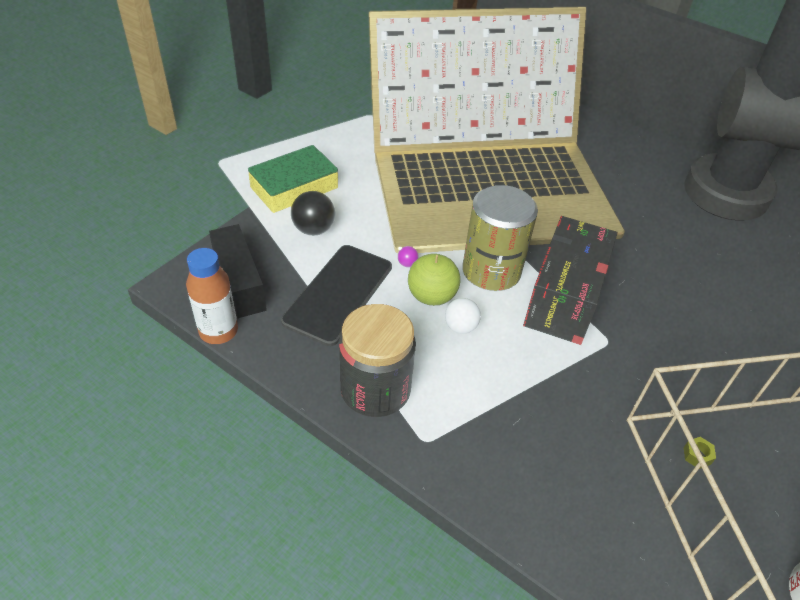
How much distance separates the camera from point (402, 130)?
984 mm

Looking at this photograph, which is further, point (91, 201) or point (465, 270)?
point (91, 201)

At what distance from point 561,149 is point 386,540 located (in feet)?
2.629

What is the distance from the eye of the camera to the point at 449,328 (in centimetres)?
78.7

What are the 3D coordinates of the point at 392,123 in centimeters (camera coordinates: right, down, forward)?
(-1.1, -25.3, 97.8)

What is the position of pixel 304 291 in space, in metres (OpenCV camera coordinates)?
(-0.112, -0.010, 0.803)

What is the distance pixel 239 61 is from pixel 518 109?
1555 mm

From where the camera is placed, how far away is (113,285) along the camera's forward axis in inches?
68.27

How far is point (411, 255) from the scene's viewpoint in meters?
0.832

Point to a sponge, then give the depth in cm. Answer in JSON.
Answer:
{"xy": [292, 177], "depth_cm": 90.5}

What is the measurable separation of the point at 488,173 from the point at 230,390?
0.853 meters

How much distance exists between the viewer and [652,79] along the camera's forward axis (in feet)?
3.481

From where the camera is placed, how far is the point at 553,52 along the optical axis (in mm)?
979

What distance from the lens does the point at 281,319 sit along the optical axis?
77.4 cm

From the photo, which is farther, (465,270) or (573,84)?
(573,84)

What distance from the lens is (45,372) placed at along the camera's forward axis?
5.070 ft

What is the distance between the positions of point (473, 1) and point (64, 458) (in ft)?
6.347

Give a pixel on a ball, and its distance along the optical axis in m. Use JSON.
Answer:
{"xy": [312, 213], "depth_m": 0.839}

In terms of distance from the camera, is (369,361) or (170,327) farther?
(170,327)
